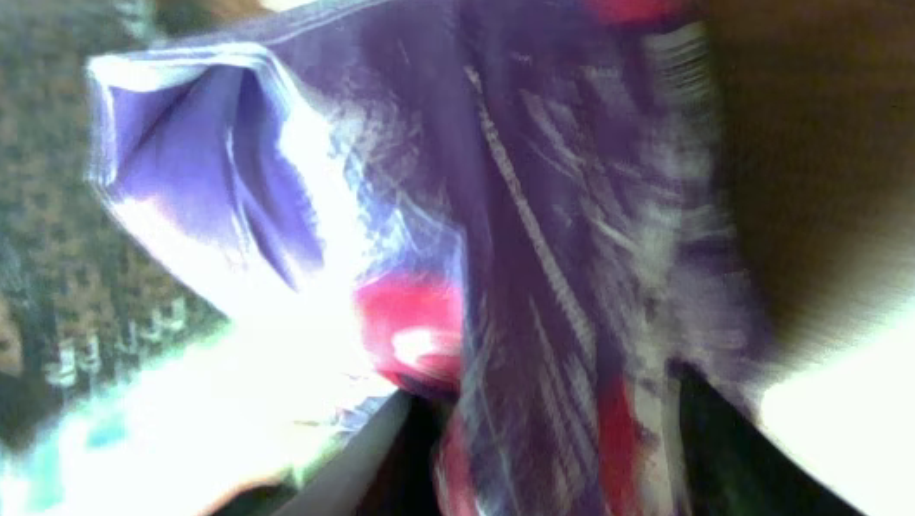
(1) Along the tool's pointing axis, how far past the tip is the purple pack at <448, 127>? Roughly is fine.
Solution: That'd be 1 cm.
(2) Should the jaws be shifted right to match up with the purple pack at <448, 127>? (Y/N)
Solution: N
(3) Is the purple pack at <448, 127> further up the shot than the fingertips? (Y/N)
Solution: Y.
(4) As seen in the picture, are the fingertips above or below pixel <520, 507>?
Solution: The fingertips appear above pixel <520, 507> in the picture.
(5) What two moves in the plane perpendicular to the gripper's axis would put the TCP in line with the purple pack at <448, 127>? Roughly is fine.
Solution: The gripper should go 1 cm left and 5 cm up.
